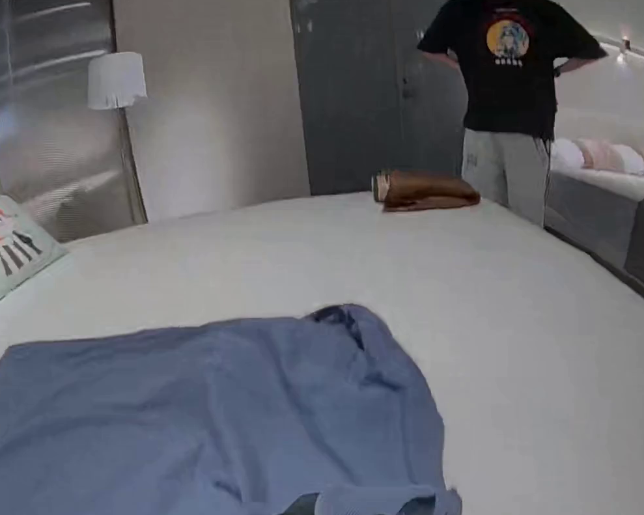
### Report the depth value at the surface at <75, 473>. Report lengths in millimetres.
246 mm

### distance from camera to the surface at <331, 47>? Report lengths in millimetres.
2515 mm

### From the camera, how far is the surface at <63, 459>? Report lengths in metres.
0.262 m

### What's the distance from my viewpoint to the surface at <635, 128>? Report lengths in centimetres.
234.1 cm

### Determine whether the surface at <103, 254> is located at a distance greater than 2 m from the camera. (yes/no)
no

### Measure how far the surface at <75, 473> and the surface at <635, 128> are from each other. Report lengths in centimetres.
381.5 cm

